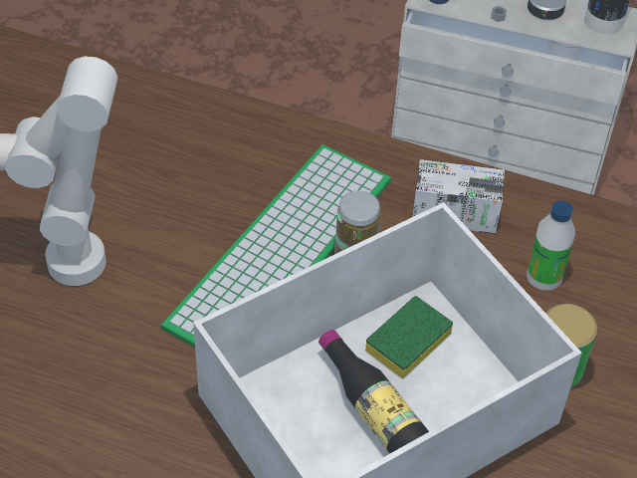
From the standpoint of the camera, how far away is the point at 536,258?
1.889 meters

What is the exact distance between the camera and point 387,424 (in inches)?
67.05

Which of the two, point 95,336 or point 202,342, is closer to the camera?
point 202,342

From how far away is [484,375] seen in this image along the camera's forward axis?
5.977ft

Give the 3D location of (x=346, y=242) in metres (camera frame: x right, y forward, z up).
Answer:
(0.041, 1.883, -0.005)

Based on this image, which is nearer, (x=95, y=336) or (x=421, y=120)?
(x=95, y=336)

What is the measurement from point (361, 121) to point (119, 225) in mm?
1554

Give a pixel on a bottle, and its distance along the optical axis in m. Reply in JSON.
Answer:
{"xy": [373, 396], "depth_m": 1.726}

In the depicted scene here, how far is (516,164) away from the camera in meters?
3.213

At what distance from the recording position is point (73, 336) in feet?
6.064

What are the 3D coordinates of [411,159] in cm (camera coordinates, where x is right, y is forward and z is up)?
(15.1, 209.2, 12.8)

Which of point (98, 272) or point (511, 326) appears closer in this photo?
point (511, 326)

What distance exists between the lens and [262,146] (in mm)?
2100

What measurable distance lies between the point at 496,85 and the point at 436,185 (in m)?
1.149

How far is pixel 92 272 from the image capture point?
74.56 inches

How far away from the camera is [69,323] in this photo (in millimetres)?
1863

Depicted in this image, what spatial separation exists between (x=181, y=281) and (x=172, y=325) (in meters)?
0.092

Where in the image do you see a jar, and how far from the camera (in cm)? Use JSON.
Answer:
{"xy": [356, 219], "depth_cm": 184.3}

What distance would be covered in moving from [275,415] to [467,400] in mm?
268
